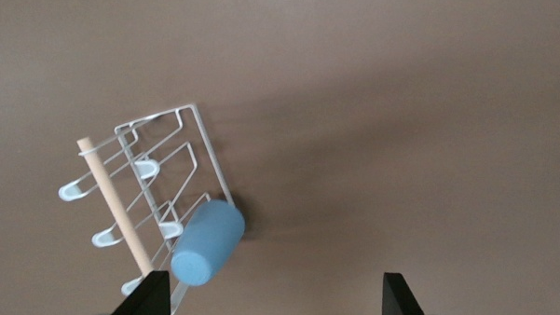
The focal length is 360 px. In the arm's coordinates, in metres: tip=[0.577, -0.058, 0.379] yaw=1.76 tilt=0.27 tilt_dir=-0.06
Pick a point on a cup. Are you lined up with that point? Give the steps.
Cup: pixel (208, 242)
Spot straight below the gripper: (311, 94)
Error right in the picture ≈ -0.128 m
Error up in the picture ≈ -0.164 m
Picture right, in the arm's axes = (cos(yaw), sin(yaw)) = (cos(1.76), sin(1.76)) = (-0.188, 0.982)
Picture up, in the arm's axes = (-sin(yaw), cos(yaw)) = (-0.982, -0.188)
Move = error right × picture right + error up × picture up = -0.128 × (-0.188, 0.982) + (-0.164) × (-0.982, -0.188) = (0.185, -0.095) m
Goal = tip + move = (0.577, -0.058) + (0.185, -0.095) = (0.762, -0.153) m
Length of the move = √(0.185² + (-0.095)²) = 0.208 m
Lined up (within 0.02 m)? 0.208 ≥ 0.02, so no
